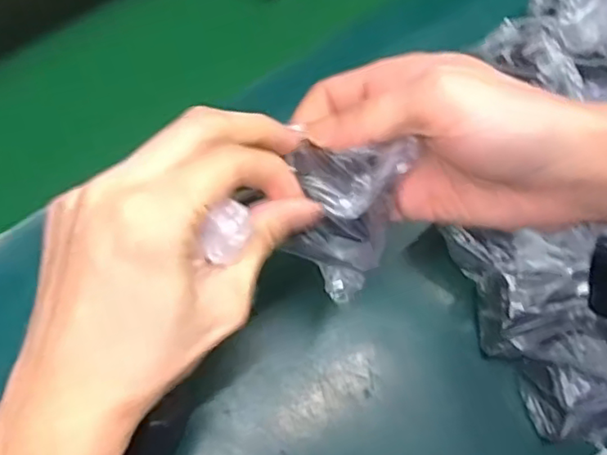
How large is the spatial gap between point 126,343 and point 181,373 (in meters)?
0.027

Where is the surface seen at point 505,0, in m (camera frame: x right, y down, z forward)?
(0.147, -0.166, 0.450)

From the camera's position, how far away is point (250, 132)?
25.2 centimetres

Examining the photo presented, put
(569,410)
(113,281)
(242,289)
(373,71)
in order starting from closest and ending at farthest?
(113,281)
(242,289)
(373,71)
(569,410)

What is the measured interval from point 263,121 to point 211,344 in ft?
0.310

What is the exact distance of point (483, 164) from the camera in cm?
25.3

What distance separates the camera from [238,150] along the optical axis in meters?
0.236

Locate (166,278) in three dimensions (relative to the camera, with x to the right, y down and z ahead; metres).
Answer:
(-0.047, 0.017, 0.210)

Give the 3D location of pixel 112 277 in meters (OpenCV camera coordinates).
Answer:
(-0.065, 0.017, 0.206)

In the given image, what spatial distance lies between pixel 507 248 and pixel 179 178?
235 millimetres

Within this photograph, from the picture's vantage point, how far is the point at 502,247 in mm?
376

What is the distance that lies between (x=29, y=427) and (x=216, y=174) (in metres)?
0.112

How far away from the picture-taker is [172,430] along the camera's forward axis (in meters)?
0.273

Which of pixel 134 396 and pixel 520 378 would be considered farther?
pixel 520 378

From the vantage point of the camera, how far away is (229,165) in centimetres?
23.0

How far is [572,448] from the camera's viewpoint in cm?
37.0

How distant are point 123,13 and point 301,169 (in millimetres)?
286

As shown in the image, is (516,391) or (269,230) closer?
(269,230)

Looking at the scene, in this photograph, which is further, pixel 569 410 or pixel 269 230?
pixel 569 410

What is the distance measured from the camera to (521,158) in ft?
0.808

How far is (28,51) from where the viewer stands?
0.450 meters

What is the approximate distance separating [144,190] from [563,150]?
16.1 cm

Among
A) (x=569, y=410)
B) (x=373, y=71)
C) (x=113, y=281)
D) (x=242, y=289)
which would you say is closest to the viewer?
(x=113, y=281)
